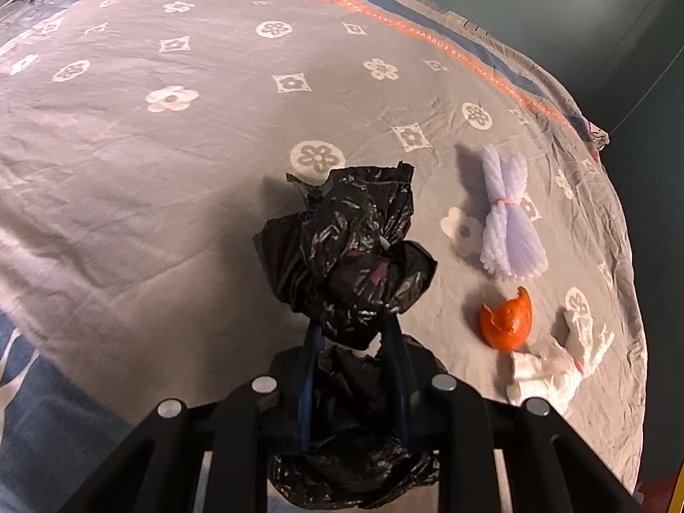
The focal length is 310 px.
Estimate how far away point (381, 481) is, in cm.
8.1
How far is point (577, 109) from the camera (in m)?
0.519
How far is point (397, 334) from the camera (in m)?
0.101
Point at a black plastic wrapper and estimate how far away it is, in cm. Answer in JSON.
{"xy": [341, 261], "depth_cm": 11.0}
